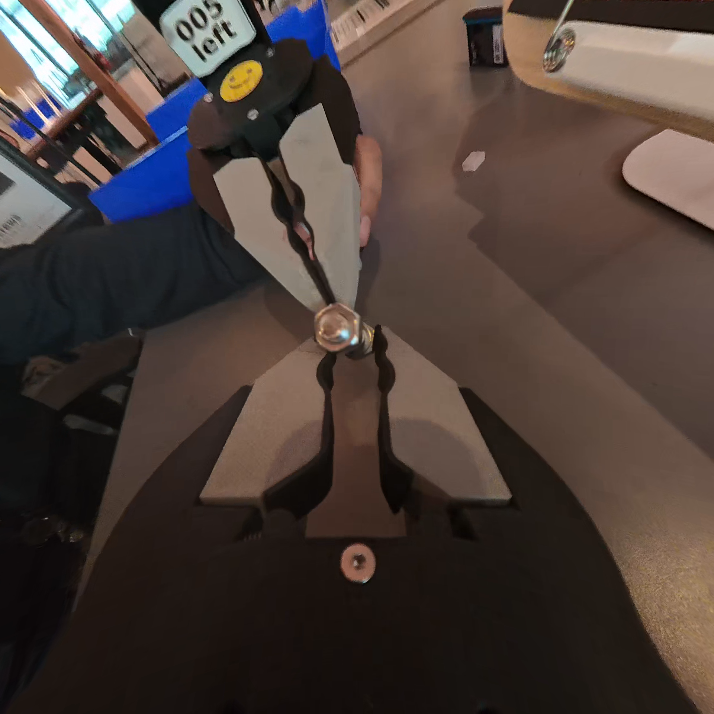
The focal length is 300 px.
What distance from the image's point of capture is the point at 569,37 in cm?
10.9

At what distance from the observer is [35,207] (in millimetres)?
543

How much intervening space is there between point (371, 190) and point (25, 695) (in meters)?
0.22

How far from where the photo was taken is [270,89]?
14.5 centimetres

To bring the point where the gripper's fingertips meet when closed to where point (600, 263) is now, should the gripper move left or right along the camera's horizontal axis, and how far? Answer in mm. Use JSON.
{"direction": "right", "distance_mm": 134}

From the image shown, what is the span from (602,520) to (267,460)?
0.428 feet

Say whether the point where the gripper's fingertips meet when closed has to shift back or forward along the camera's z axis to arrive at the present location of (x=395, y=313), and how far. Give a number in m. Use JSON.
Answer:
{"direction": "forward", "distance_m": 0.052}

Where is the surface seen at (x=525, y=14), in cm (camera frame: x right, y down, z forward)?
(7.6, -15.4, 13.5)

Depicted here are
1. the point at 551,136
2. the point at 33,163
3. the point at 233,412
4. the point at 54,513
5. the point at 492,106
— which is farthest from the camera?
the point at 33,163

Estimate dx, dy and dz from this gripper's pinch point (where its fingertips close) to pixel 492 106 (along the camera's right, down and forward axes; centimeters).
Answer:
(12.3, -21.3, 11.8)

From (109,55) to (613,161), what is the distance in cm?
680.8

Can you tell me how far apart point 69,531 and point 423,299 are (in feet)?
1.44

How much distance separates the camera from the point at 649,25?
0.10m

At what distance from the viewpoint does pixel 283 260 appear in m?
0.12

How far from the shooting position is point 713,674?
9.0 cm

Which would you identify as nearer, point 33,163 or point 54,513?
point 54,513

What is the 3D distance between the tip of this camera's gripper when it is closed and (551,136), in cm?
22.2

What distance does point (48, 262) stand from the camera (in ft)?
0.92

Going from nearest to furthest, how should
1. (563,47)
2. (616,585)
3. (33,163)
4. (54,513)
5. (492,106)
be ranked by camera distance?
(616,585) < (563,47) < (492,106) < (54,513) < (33,163)

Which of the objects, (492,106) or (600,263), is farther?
(492,106)

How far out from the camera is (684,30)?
9.1 cm

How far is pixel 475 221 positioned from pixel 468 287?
60 mm

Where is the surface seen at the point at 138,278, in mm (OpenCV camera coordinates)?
(-205, -73, 281)

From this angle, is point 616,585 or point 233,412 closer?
point 616,585

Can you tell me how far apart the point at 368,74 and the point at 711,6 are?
466 mm

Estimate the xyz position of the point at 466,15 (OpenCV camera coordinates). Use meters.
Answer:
(0.106, -0.328, 0.288)

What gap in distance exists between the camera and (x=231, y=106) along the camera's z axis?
0.496 ft
